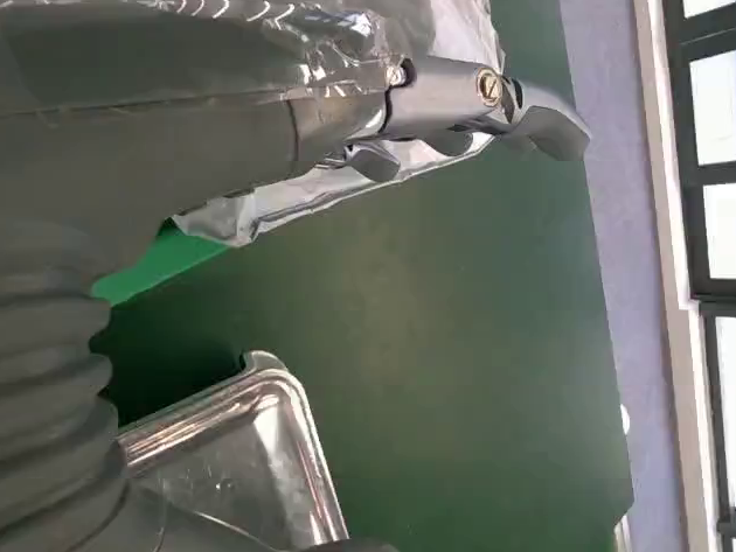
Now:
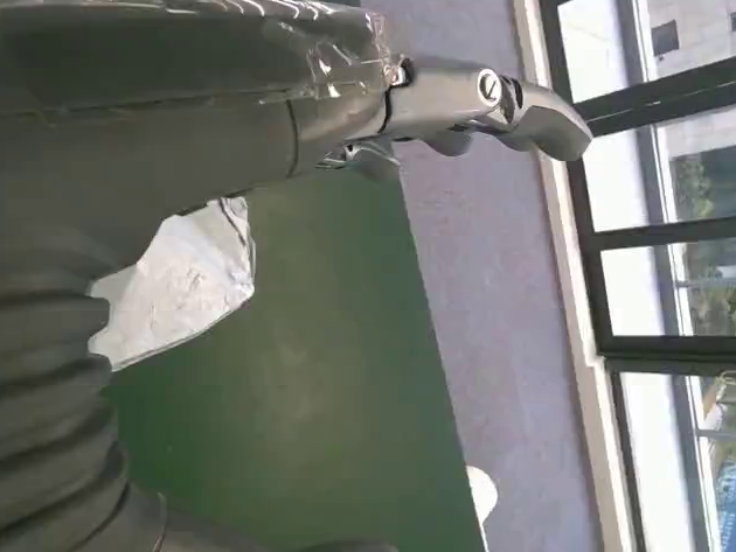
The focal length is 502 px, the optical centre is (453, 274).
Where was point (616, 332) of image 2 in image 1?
[713, 274]
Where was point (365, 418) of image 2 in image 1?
[531, 324]
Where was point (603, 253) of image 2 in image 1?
[705, 189]
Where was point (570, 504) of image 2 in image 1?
[655, 449]
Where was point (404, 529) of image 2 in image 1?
[563, 446]
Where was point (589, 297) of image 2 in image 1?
[684, 237]
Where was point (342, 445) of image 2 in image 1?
[512, 350]
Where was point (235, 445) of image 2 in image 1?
[419, 336]
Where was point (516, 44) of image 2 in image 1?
out of view
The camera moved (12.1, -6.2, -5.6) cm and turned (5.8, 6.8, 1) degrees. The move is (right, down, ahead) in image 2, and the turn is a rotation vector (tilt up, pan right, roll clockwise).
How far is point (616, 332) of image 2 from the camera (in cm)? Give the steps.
Match in image 1: (713, 274)
Lens distortion: small
With the camera's turn undone = (713, 274) rotated by (-5.8, -6.8, -1) degrees = (643, 320)
Shift in x = 643 - 616 = 27 px
Pixels from centre = 643 - 453 = 190 px
Depth = (focal length × move right - pixels from centre × move ahead) / shift = (502 × 12.1 - 190 × (-5.6)) / 27 = (6074.2 - (-1064)) / 27 = 7138.2 / 27 = 264.4 cm
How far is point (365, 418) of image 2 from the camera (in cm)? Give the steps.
Match in image 1: (531, 324)
Lens distortion: small
With the camera's turn undone = (531, 324) rotated by (-5.8, -6.8, -1) degrees = (473, 374)
Shift in x = 473 - 365 = 108 px
Pixels from centre = 473 - 453 = 20 px
Depth = (focal length × move right - pixels from centre × move ahead) / shift = (502 × 12.1 - 20 × (-5.6)) / 108 = (6074.2 - (-112)) / 108 = 6186.2 / 108 = 57.3 cm
